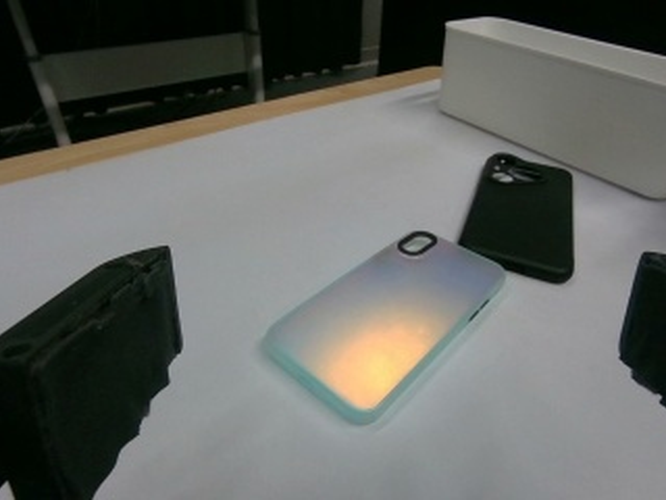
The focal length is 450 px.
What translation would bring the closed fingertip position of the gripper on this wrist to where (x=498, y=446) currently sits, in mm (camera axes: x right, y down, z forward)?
(59, 81, 86)

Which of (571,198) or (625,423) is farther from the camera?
(571,198)

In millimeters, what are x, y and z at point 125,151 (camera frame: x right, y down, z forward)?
(-208, -100, 467)

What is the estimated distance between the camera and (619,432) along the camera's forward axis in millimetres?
205

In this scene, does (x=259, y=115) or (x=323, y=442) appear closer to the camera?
(x=323, y=442)

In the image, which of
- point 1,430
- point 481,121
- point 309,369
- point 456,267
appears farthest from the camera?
point 481,121

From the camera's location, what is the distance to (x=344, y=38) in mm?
2634

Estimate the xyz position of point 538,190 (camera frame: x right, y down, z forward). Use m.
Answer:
(0.171, -0.049, 0.366)

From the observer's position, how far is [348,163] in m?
0.42

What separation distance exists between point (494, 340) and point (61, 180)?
354 mm

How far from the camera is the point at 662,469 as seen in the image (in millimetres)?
191

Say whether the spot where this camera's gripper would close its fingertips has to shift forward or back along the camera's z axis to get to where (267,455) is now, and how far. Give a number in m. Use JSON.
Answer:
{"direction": "forward", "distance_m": 0.083}

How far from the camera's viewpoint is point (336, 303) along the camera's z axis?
26.8 centimetres

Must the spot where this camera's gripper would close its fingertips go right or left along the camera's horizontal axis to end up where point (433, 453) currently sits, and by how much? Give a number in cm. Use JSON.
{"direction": "right", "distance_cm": 2.9}

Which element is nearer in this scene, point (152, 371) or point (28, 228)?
point (152, 371)

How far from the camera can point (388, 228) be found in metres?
0.34

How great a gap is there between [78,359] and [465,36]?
0.49 metres

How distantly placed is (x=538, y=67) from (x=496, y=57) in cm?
4.6

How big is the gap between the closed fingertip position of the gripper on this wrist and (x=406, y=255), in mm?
190

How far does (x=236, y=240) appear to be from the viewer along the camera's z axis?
0.32 metres

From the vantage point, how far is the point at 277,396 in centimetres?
21.9

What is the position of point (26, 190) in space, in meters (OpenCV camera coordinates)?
(-0.239, -0.046, 0.365)

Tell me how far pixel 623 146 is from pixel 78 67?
5.387ft

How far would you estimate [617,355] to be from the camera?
242 mm

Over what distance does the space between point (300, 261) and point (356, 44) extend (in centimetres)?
271.7

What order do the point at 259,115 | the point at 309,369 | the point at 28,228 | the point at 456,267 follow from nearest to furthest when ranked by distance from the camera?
the point at 309,369 < the point at 456,267 < the point at 28,228 < the point at 259,115

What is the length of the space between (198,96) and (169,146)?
1907 millimetres
